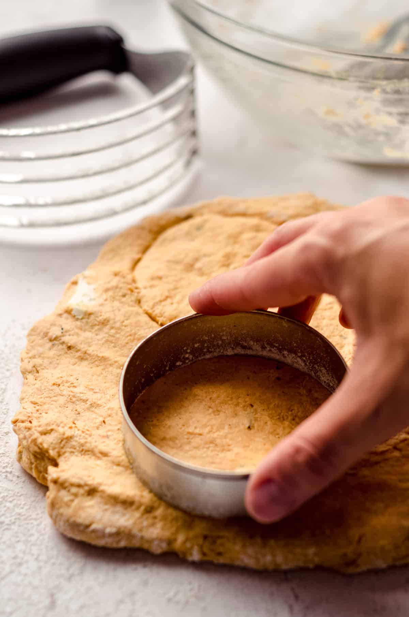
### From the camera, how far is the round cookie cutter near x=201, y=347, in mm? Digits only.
328

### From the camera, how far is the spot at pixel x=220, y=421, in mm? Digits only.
303

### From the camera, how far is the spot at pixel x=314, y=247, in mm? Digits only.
268

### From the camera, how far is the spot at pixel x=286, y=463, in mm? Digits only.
245

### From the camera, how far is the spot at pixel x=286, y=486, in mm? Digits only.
246

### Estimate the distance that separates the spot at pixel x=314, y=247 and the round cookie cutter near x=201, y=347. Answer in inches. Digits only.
3.0

